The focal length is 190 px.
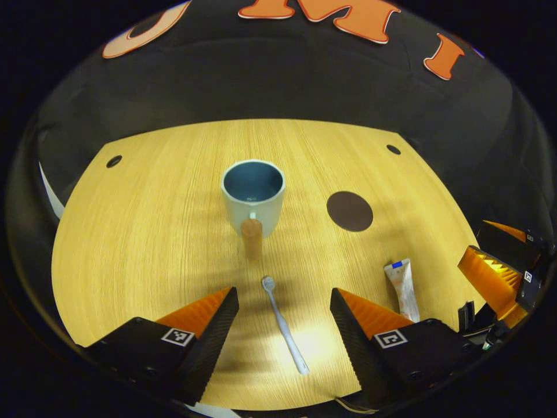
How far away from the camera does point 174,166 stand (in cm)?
34.3

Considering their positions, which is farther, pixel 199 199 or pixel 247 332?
pixel 199 199

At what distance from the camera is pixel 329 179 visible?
0.36 meters

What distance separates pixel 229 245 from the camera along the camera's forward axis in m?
0.25

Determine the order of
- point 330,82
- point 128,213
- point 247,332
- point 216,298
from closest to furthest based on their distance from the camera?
point 216,298 < point 247,332 < point 128,213 < point 330,82

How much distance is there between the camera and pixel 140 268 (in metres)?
0.21

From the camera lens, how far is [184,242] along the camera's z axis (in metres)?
0.25

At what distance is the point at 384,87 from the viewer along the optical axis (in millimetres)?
362

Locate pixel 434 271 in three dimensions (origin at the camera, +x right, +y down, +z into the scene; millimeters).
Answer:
(303, 138, 246)

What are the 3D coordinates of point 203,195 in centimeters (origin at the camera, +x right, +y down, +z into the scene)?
(-12.8, -2.7, 30.0)

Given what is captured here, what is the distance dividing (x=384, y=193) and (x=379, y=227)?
10.6 cm

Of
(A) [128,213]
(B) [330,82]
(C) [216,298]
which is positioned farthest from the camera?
(B) [330,82]

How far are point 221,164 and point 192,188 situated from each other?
8.7cm

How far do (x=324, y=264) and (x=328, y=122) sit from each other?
0.50 m

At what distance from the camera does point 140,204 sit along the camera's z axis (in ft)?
0.91

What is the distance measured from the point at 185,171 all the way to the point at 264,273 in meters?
0.27

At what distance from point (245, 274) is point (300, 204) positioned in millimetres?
159

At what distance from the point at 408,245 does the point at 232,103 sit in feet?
1.94

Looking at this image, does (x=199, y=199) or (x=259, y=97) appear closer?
(x=199, y=199)

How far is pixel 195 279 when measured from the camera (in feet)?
0.71

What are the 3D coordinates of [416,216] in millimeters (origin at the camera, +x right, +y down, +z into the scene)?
(302, 16, 324)

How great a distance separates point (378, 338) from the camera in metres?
0.06
